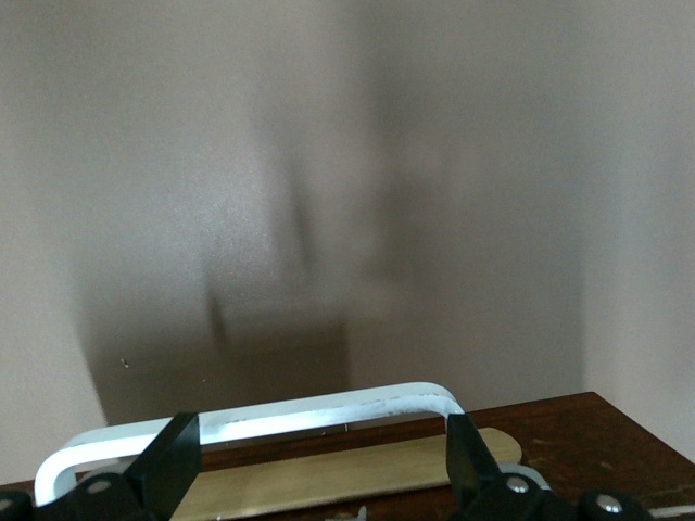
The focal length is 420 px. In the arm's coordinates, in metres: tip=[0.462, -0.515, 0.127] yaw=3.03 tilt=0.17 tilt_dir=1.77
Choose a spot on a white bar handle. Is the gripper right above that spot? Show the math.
White bar handle: at (326, 410)
Going straight down, the gripper lands at: (324, 424)
Offset right in the image ≈ 0.001 m
Offset up in the image ≈ 0.005 m
Image right, in the arm's axes = (cos(yaw), sin(yaw)) = (cos(3.03), sin(3.03)) = (-0.994, 0.111)
Image up, in the arm's axes = (-sin(yaw), cos(yaw)) = (-0.111, -0.994)
Move = offset right × image right + offset up × image up = 0.001 × (-0.994, 0.111) + 0.005 × (-0.111, -0.994) = (-0.002, -0.005) m
Goal = tip + move = (0.462, -0.515) + (-0.002, -0.005) = (0.460, -0.520) m
Distance to move = √((-0.002)² + (-0.005)²) = 0.005 m
Lined up (within 0.02 m)? 0.005 < 0.02, so yes
